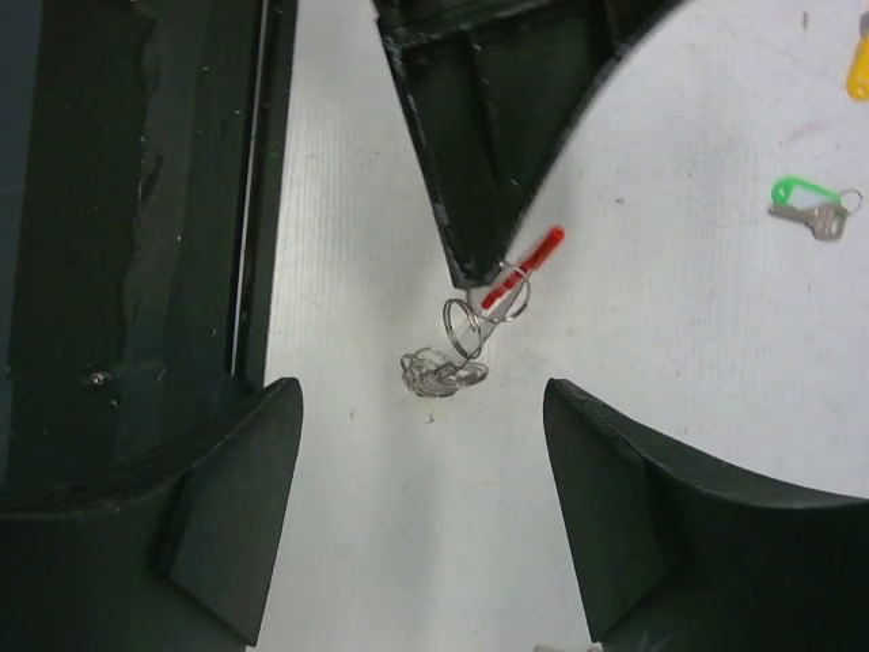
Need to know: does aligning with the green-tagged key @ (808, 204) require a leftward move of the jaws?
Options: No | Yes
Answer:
No
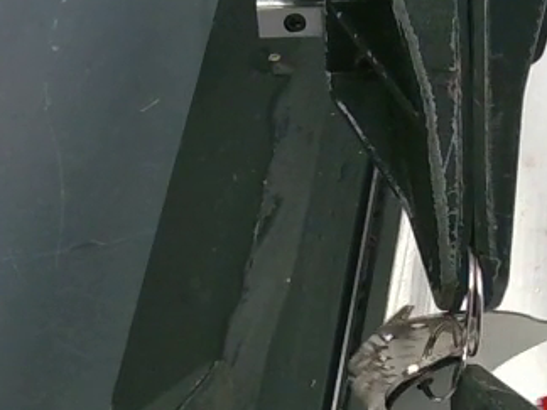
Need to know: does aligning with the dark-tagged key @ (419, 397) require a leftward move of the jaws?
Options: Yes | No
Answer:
No
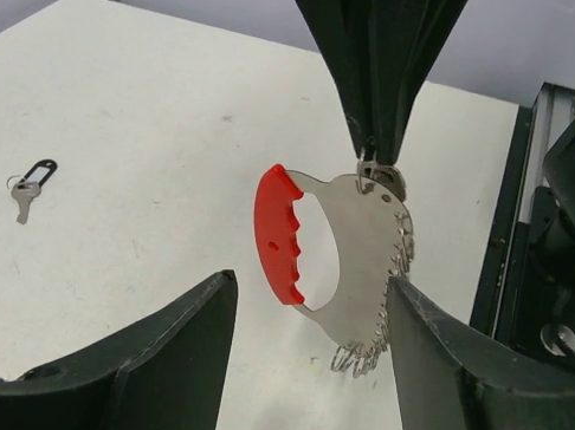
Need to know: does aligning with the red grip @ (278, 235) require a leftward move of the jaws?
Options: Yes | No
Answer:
Yes
